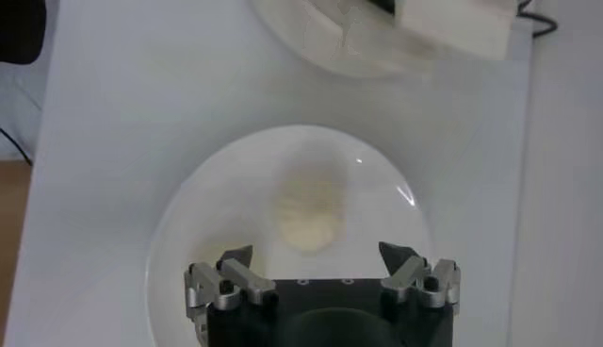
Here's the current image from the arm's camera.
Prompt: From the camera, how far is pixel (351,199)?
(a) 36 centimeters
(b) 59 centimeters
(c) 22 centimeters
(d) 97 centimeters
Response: (a) 36 centimeters

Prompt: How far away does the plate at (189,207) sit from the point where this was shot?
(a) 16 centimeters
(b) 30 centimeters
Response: (b) 30 centimeters

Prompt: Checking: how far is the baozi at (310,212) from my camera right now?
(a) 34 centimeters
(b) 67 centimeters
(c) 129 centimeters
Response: (a) 34 centimeters

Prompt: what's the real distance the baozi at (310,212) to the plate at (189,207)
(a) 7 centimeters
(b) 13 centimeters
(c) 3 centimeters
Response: (b) 13 centimeters

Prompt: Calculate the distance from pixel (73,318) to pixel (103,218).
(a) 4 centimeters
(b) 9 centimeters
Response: (b) 9 centimeters

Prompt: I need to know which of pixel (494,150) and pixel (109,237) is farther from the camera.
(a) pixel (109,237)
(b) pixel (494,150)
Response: (b) pixel (494,150)

